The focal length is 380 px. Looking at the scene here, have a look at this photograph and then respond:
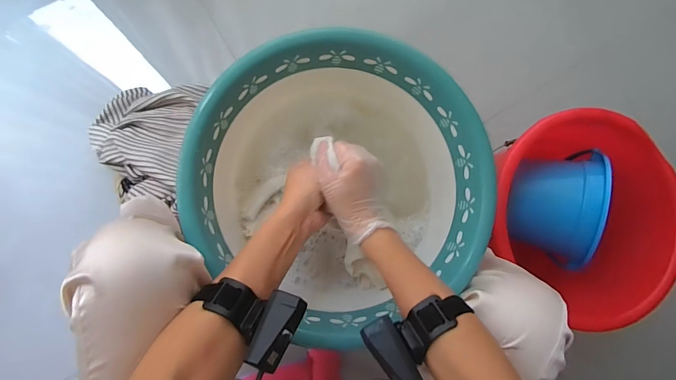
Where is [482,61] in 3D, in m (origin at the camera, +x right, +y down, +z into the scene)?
(0.827, -0.737, 2.177)

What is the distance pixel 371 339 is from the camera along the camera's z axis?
1.218ft

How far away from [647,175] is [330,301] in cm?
55.9

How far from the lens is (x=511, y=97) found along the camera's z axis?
2.343 metres

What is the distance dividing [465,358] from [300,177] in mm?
253

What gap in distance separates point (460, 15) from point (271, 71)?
1.907 metres

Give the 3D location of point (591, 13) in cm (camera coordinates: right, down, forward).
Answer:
(126.9, -88.7, 190.0)

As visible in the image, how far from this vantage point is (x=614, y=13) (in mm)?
1838

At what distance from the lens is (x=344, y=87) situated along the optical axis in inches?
20.93

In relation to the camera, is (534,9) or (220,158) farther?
(534,9)

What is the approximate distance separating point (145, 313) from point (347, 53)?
36.3cm

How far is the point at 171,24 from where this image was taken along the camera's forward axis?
46.23 inches

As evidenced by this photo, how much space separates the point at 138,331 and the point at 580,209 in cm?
63.8

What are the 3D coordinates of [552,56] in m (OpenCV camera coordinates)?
(1.193, -0.742, 2.113)

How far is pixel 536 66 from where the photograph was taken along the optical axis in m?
2.173

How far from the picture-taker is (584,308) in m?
0.712

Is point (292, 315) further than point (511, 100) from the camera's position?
No

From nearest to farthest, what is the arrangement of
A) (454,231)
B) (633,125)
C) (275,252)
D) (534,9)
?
(275,252), (454,231), (633,125), (534,9)

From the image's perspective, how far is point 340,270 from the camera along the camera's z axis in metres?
0.538

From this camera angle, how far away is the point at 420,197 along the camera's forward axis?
55.5cm

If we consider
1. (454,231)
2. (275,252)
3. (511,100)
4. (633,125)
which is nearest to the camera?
(275,252)

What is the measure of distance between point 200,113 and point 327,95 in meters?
0.181

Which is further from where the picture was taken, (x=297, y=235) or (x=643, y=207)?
(x=643, y=207)
